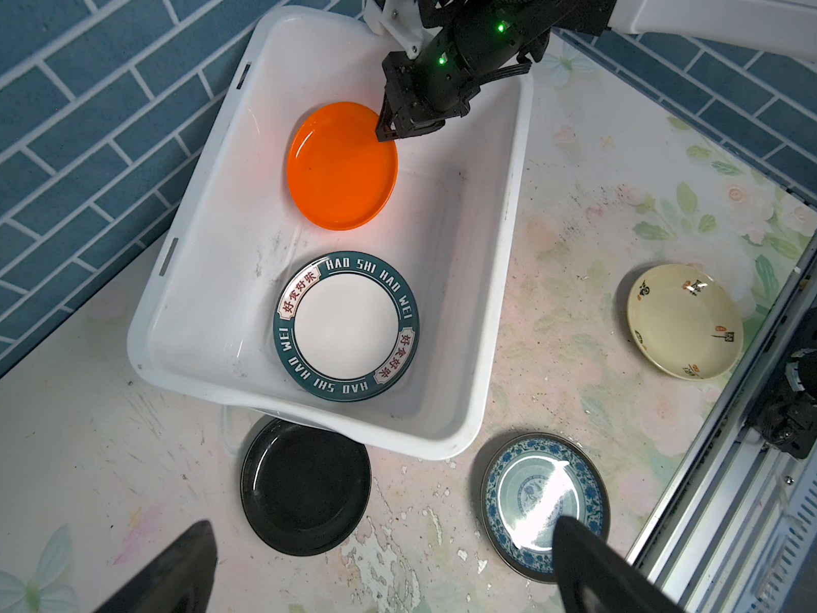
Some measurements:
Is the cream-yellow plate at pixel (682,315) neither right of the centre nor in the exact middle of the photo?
no
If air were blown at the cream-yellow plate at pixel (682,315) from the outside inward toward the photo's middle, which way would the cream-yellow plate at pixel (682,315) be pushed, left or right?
left
